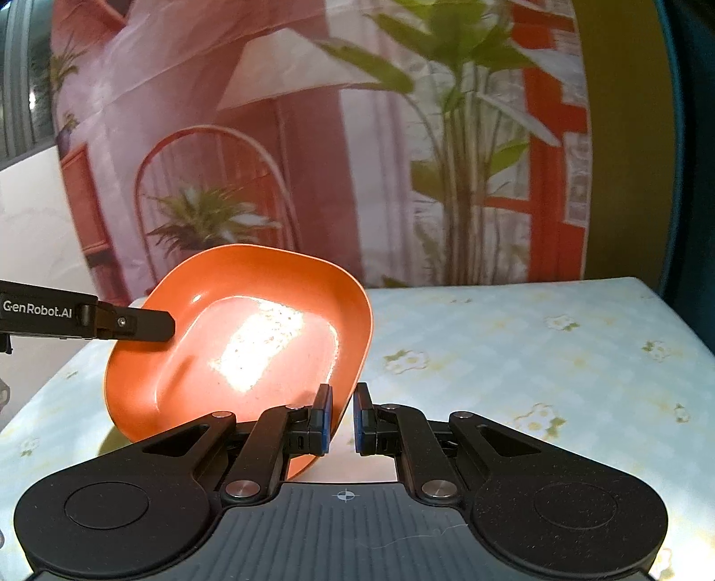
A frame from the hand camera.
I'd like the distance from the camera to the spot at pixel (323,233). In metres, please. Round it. 0.57 m.
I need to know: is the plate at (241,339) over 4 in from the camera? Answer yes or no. Yes.
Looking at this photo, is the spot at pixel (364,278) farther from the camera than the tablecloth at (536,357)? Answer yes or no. Yes.
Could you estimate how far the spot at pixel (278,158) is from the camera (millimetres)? 512 mm.
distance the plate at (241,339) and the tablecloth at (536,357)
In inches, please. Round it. 11 in.
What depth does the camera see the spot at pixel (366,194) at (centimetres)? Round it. 51 cm.
